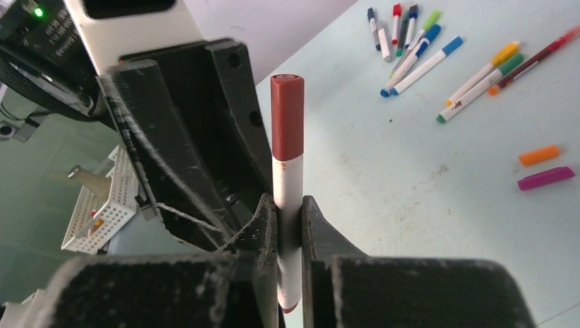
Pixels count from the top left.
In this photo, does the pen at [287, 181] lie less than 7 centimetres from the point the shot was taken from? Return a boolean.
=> false
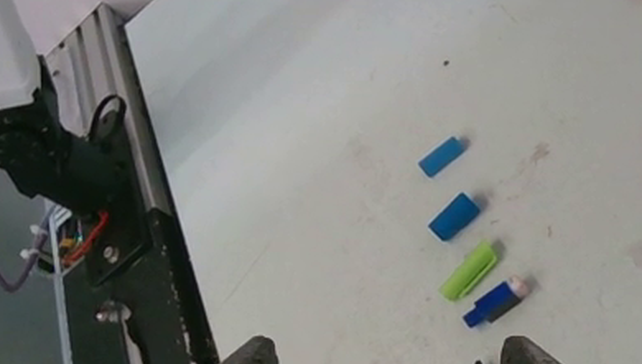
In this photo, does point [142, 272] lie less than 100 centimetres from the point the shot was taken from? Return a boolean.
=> true
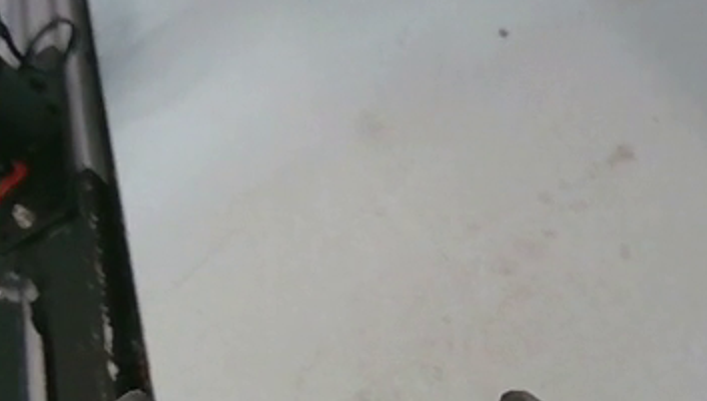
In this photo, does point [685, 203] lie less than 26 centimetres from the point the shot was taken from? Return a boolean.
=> false
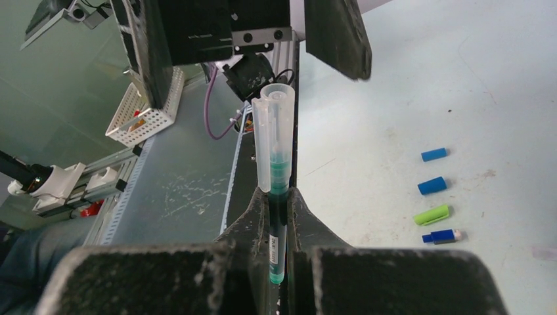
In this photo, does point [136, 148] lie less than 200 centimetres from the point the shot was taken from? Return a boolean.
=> true
